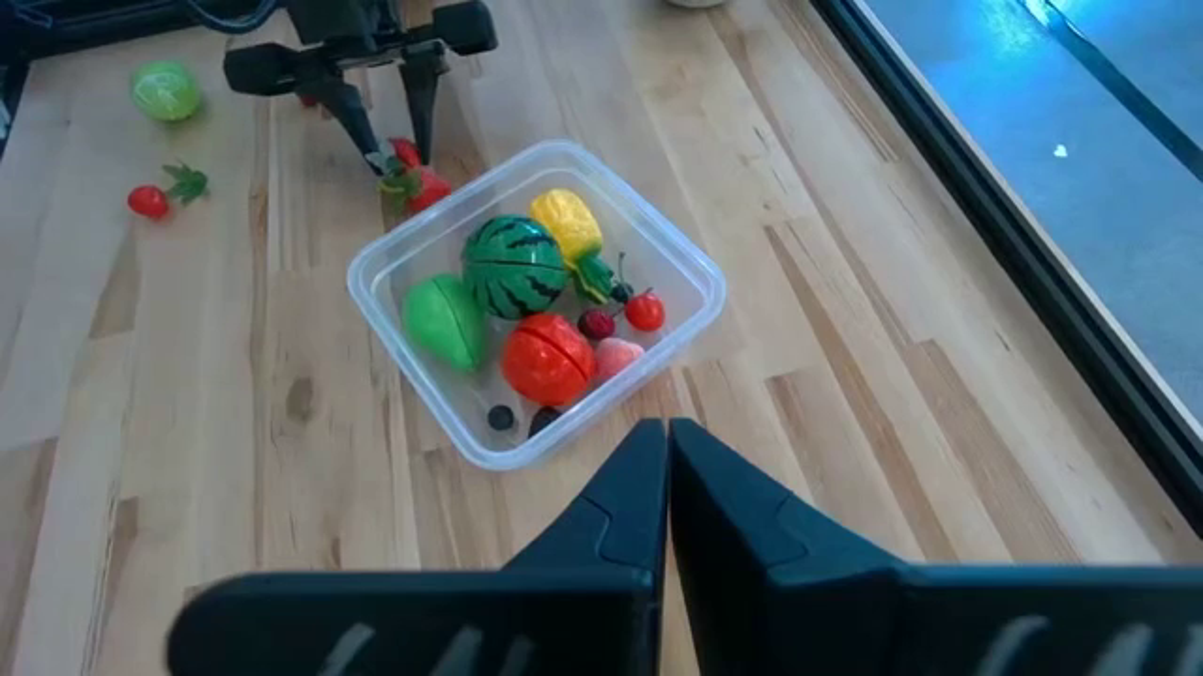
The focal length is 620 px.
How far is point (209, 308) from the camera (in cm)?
42.6
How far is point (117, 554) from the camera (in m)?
0.351
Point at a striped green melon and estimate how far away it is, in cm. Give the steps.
Position in the image: (515, 273)
Endpoints: (489, 220), (535, 313)
Size in pixels = √((535 − 489)² + (313 − 220)²) = 104 px
True size ≈ 6.4 cm
Distance from the camera = focal length × true size ÷ size in pixels = 620 × 6.4 ÷ 104 = 38.2 cm
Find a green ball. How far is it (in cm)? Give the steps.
Position in the image: (164, 91)
Endpoints: (166, 61), (166, 121)
Size in pixels = 121 − 61 = 60 px
True size ≈ 4.8 cm
Distance from the camera = focal length × true size ÷ size in pixels = 620 × 4.8 ÷ 60 = 49.6 cm
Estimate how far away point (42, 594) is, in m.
0.343
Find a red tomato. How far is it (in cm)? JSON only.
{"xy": [147, 203], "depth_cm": 45.2}
